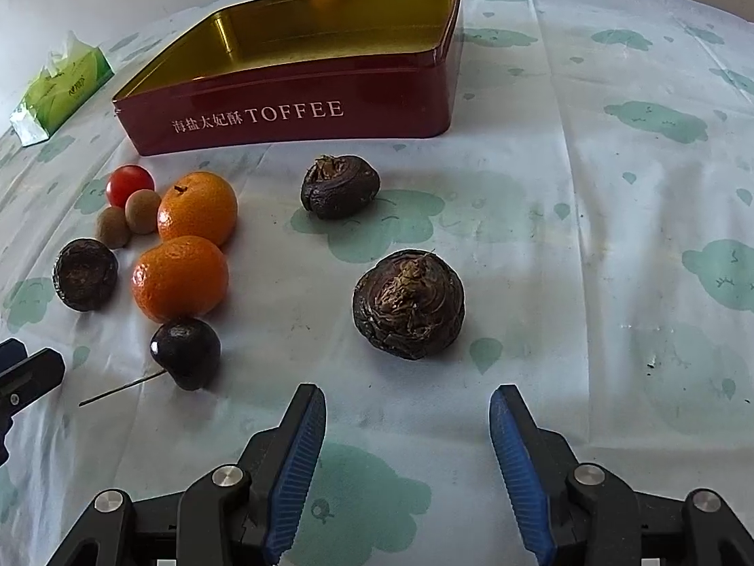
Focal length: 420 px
**Compute the depth of the small brown round fruit located at (x=142, y=205) in camera coordinates.**
8 inches

**The large dark wrinkled fruit located at (x=410, y=300) is how far from the camera?**
5 inches

**Length of the straight line joining the small brown round fruit located at (x=142, y=205) and the large dark wrinkled fruit located at (x=410, y=300)?**
6 inches

